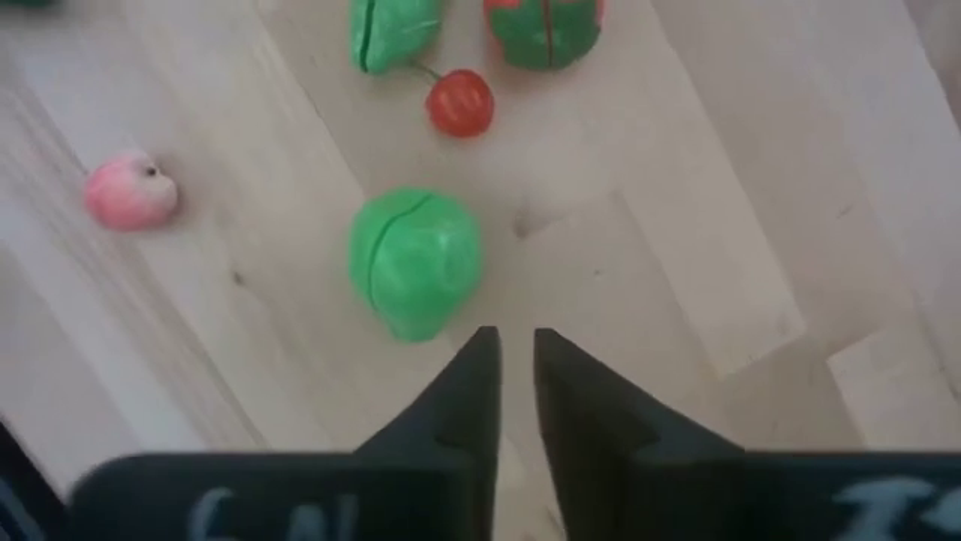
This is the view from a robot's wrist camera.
How far left or right should I steer the arm to line up with the round green toy fruit @ (415,233)?

Left 0.032m

Tell me the along-axis distance from the gripper's tips to the round green toy fruit @ (415,233).

0.062m

